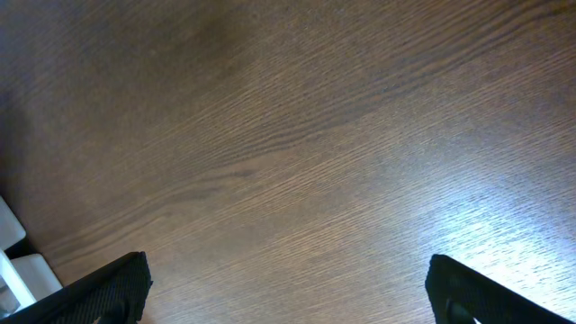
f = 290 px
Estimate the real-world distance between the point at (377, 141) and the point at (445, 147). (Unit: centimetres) It comes to 5.4 cm.
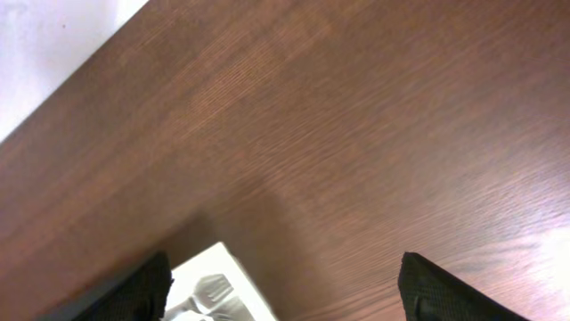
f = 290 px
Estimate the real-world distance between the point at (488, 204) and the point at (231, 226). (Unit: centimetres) It comes to 26.1 cm.
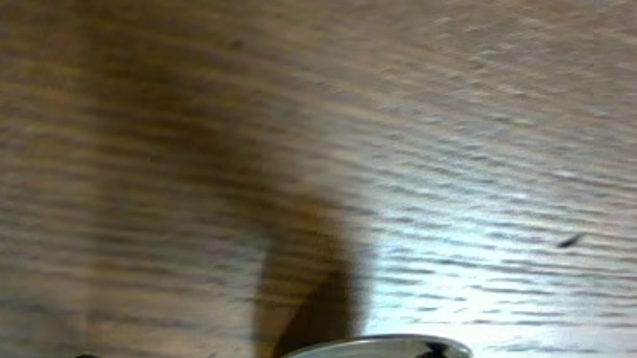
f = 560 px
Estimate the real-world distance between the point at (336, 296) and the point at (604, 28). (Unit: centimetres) It comes to 6.6 cm.
